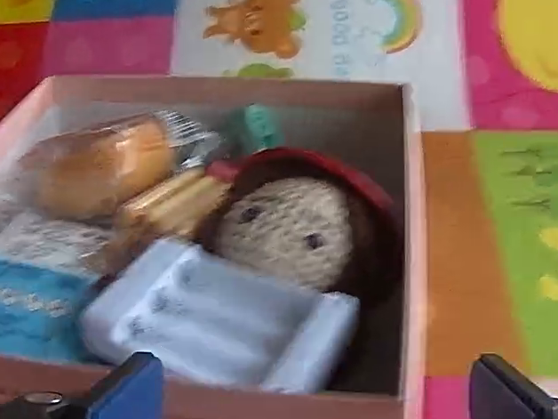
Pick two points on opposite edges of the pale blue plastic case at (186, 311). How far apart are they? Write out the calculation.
Real size: about 8.0 cm
Edges: (101, 291), (343, 350)
Size in the image = sqrt((343 - 101)^2 + (350 - 291)^2) = 249 px
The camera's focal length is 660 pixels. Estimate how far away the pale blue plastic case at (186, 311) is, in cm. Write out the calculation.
Distance = focal length * real size / size in the image = 660 * 8.0 / 249 = 21.2 cm
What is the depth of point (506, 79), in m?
0.431
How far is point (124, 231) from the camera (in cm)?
25.5
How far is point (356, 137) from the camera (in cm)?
33.3
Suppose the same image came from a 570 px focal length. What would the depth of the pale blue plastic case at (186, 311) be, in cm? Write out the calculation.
Distance = focal length * real size / size in the image = 570 * 8.0 / 249 = 18.3 cm
